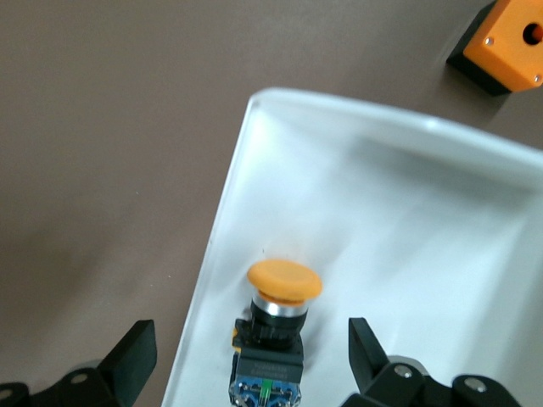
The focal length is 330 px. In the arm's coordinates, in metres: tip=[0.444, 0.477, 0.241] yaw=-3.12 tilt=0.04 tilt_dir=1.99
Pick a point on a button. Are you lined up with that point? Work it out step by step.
Button: at (283, 306)
Where the gripper would land: (251, 324)
Error right in the image ≈ 0.015 m
Error up in the image ≈ 0.010 m
Image right, in the arm's axes = (cos(yaw), sin(yaw)) = (cos(-3.12), sin(-3.12)) = (-1.000, -0.022)
Image up, in the arm's axes = (-sin(yaw), cos(yaw)) = (0.022, -1.000)
Move = error right × image right + error up × image up = 0.015 × (-1.000, -0.022) + 0.010 × (0.022, -1.000) = (-0.015, -0.010) m
New position = tip + move = (0.444, 0.477) + (-0.015, -0.010) = (0.429, 0.467) m
Distance to move = √((-0.015)² + (-0.010)²) = 0.018 m
Lined up (within 0.02 m)? 0.018 < 0.02, so yes
